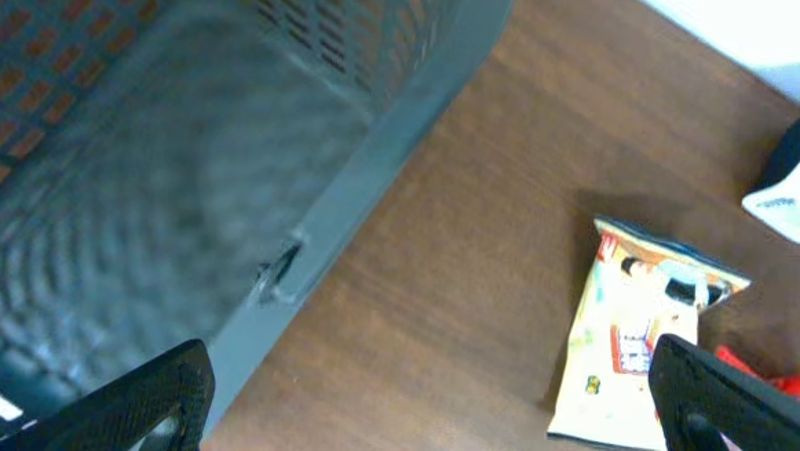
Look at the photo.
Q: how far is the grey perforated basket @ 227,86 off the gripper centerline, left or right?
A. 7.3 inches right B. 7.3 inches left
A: B
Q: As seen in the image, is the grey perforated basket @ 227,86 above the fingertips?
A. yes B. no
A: A
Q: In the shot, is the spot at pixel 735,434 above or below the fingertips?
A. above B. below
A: B
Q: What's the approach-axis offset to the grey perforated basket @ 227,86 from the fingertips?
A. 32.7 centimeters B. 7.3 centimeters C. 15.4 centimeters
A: A
